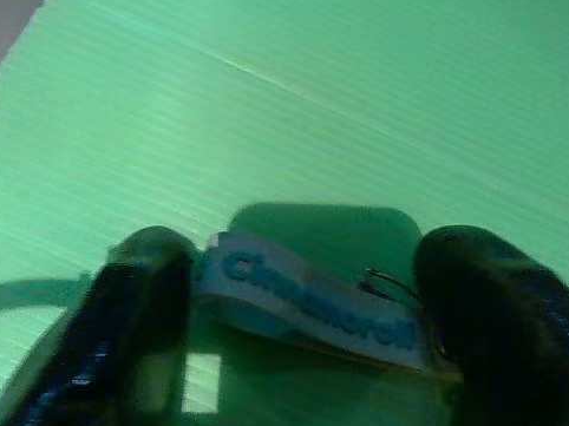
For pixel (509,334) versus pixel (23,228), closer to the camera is pixel (509,334).
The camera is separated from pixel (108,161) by 10.9 cm.
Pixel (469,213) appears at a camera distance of 12.1 cm.
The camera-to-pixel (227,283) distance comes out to 8.8 cm.
